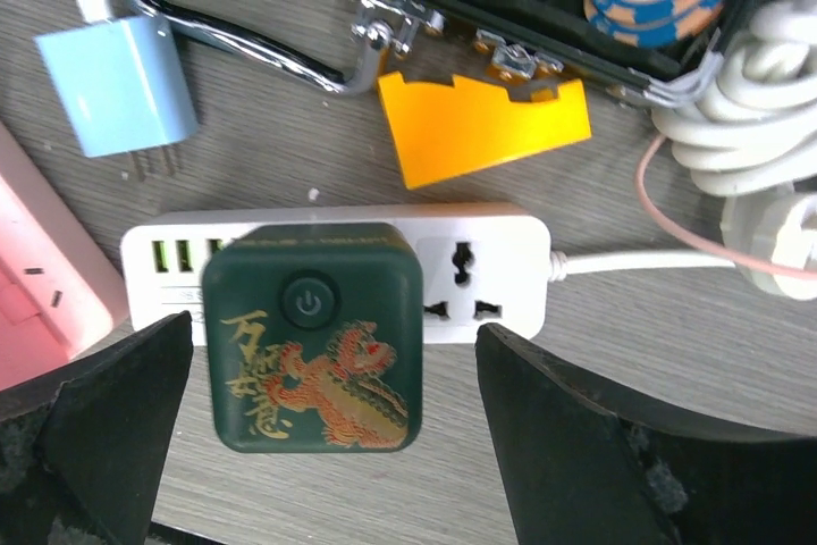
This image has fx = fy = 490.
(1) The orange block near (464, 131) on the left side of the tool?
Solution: no
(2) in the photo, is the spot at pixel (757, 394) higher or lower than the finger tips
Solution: lower
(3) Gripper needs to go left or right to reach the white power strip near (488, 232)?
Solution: right
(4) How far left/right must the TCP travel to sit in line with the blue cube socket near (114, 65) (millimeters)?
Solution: 74 left
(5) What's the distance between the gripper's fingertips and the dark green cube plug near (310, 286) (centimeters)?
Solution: 3.3
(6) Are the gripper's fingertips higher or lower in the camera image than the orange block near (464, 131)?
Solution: lower
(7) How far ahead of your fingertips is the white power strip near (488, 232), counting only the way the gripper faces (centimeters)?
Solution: 4.1
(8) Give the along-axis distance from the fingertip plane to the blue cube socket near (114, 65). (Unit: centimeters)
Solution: 7.6
